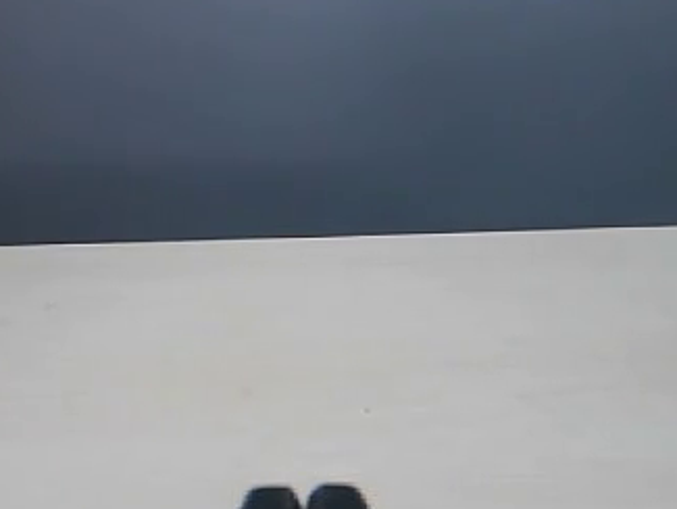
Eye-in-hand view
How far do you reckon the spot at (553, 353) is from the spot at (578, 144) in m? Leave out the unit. 0.483
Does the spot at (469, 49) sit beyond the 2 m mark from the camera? no
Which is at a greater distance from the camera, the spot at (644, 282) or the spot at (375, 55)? spot at (375, 55)
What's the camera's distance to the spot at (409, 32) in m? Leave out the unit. 0.955
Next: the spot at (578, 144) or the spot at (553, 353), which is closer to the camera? spot at (553, 353)
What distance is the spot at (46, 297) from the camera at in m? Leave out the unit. 0.632
